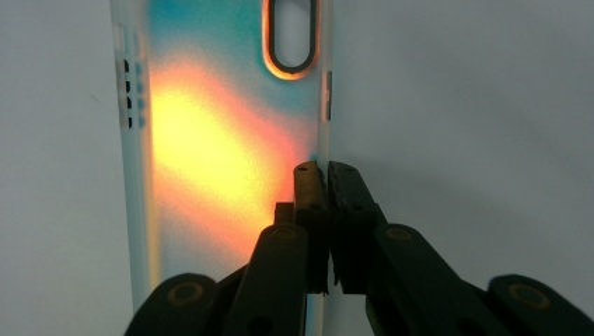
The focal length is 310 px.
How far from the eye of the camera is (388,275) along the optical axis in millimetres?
60

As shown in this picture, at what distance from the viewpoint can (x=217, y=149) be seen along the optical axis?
0.375 feet

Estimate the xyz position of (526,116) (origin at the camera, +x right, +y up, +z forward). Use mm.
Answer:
(77, 17, 101)

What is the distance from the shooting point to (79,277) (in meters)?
0.13

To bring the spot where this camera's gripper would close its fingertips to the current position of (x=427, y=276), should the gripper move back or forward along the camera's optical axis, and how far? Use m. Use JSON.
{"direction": "back", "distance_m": 0.057}

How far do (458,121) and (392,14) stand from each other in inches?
1.66

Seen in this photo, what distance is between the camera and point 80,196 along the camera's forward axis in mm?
124

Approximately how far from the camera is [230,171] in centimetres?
11.5

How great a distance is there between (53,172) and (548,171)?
18.6 cm

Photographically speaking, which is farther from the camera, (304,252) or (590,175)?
(590,175)

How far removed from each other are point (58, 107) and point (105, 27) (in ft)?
0.12

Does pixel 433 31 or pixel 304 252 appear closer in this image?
pixel 304 252

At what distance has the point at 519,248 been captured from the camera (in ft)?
0.35

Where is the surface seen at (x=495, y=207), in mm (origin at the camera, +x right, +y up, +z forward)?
(70, -14, 106)

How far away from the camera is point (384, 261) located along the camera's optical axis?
0.06m

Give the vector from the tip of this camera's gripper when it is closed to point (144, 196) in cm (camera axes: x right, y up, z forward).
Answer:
(-6.9, -0.5, 0.8)

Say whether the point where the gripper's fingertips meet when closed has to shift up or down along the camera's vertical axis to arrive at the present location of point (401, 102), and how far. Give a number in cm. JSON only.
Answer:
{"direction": "up", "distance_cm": 2.9}

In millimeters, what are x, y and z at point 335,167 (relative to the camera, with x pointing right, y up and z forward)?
(12, 0, 92)

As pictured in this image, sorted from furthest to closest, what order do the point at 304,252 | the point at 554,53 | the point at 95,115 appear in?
1. the point at 95,115
2. the point at 554,53
3. the point at 304,252

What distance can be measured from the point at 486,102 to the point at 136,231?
0.14 metres

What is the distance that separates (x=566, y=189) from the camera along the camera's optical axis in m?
0.10

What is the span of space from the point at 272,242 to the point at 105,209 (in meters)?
0.09

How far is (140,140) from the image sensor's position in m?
0.12

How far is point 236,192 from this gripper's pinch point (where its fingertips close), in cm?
3.2

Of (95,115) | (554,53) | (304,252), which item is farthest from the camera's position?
(95,115)
